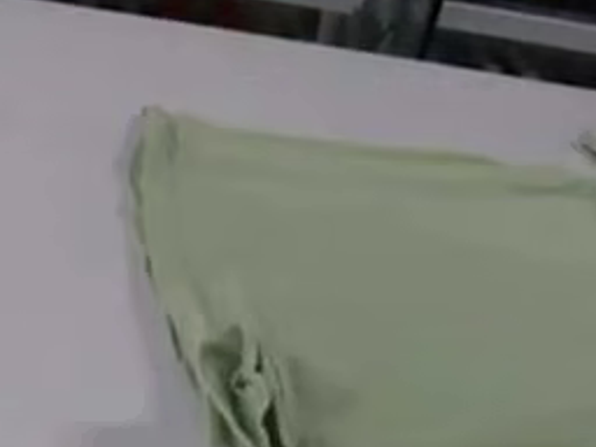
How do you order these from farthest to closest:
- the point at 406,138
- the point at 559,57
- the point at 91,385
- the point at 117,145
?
1. the point at 559,57
2. the point at 406,138
3. the point at 117,145
4. the point at 91,385

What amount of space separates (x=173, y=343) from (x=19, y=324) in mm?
64

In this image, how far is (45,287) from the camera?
32.7 centimetres

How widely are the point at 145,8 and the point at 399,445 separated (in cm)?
117.1

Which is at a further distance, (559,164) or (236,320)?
(559,164)

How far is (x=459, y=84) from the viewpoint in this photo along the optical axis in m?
0.670

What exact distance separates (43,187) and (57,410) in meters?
0.158

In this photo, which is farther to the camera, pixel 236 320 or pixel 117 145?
pixel 117 145

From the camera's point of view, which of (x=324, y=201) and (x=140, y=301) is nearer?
(x=140, y=301)

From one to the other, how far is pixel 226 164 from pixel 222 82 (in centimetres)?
12.8

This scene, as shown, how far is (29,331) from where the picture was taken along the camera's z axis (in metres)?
0.302

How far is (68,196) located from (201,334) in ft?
0.418

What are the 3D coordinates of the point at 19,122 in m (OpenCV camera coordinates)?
(-0.164, -0.059, 0.448)

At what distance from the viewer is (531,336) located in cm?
37.6

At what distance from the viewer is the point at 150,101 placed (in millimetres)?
509

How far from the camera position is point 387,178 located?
48.2 centimetres

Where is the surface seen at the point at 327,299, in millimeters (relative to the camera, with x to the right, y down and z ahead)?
(13, 36, 362)

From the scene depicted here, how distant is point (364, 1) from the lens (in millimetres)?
1189

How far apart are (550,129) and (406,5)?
1.769 feet

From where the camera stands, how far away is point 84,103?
48.8cm

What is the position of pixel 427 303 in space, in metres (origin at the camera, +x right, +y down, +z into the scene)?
(0.062, 0.040, 0.379)

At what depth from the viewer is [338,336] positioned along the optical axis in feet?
1.098

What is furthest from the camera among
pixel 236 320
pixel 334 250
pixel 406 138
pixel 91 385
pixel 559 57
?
pixel 559 57
